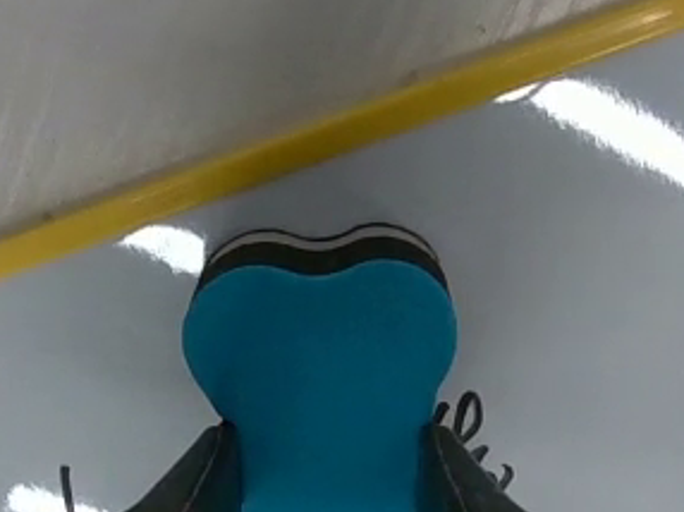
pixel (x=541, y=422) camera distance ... 16.4 centimeters.
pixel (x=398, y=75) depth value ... 14.6 centimeters.
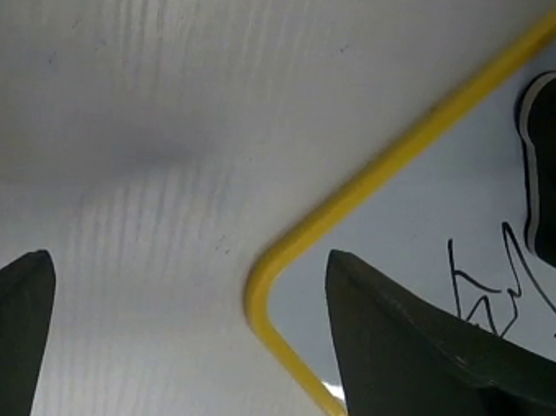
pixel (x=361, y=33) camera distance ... 18.3 centimeters.
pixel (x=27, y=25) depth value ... 14.4 centimeters.
